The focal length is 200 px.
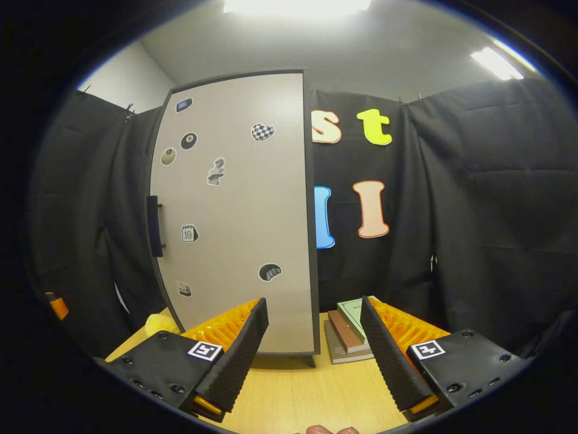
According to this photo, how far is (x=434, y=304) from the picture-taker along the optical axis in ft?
2.13

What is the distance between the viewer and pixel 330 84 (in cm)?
85.4

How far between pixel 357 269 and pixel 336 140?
2.353 ft

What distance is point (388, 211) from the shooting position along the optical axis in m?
0.85

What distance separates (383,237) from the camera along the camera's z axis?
0.85m

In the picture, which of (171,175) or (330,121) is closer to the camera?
(171,175)

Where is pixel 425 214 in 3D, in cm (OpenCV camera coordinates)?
(64.9, -1.6, 75.8)

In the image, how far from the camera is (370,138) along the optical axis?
2.823ft

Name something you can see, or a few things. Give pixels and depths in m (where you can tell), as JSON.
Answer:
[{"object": "books", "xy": [348, 329], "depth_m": 0.486}, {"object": "booth wall", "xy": [505, 211]}]

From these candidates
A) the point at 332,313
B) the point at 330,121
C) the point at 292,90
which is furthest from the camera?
the point at 330,121

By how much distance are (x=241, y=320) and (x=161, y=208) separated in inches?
15.26

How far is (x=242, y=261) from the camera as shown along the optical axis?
0.38 metres

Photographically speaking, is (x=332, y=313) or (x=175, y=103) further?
(x=332, y=313)

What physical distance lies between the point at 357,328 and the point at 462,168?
2.790ft

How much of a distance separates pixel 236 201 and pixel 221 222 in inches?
2.20

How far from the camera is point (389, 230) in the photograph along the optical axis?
86.0cm

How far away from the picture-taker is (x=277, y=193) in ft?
1.21

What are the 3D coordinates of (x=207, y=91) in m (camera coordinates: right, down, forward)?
(-0.224, -0.361, 0.364)
